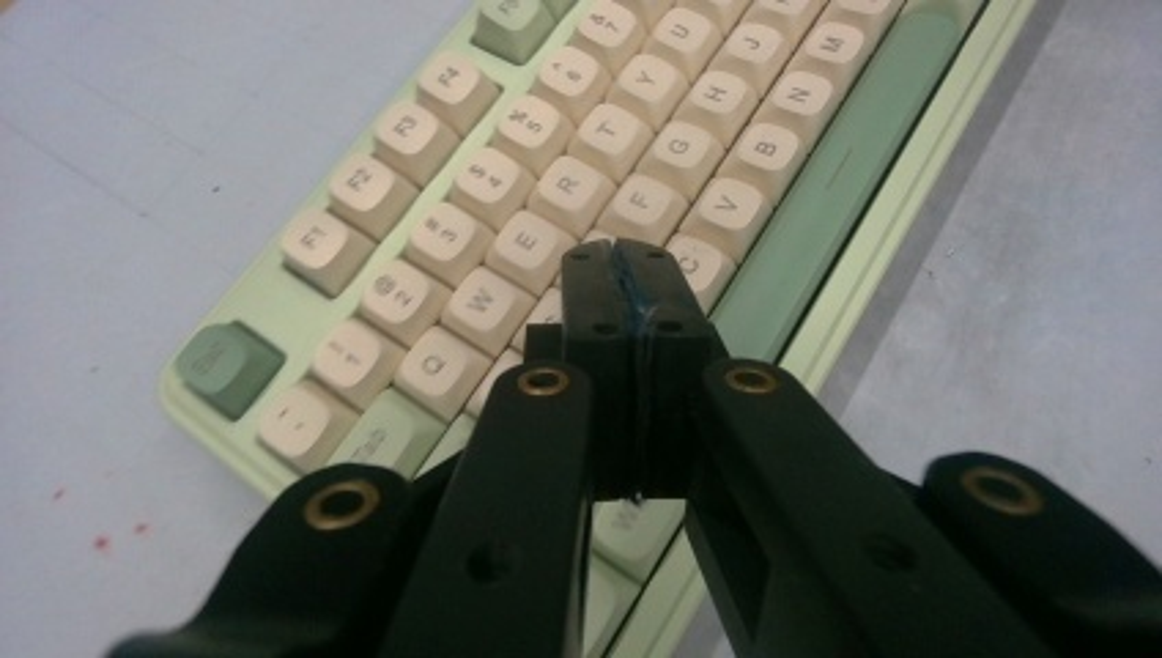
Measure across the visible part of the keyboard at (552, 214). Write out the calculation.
Real size ≈ 19.7 cm
Opposite edges: (233, 285), (963, 125)
Size in pixels = √((963 - 233)² + (285 - 125)²) = 747 px
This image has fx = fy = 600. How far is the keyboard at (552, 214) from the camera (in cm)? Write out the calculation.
Distance = focal length × real size / size in pixels = 600 × 19.7 / 747 = 15.8 cm
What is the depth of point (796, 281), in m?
0.137
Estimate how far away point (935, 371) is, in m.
0.152
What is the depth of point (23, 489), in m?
0.179
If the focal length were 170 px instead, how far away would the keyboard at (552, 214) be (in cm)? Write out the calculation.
Distance = focal length × real size / size in pixels = 170 × 19.7 / 747 = 4.5 cm
